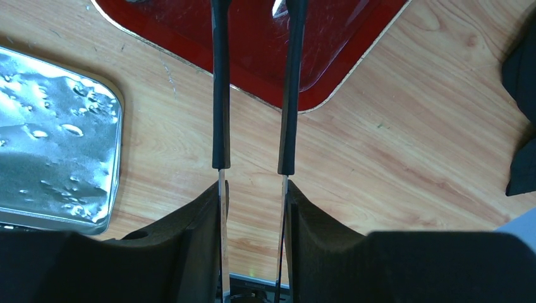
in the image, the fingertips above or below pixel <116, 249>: above
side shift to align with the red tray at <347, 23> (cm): right: 6.1
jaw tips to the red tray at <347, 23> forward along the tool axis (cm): 10.4
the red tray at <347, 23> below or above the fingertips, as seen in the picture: above
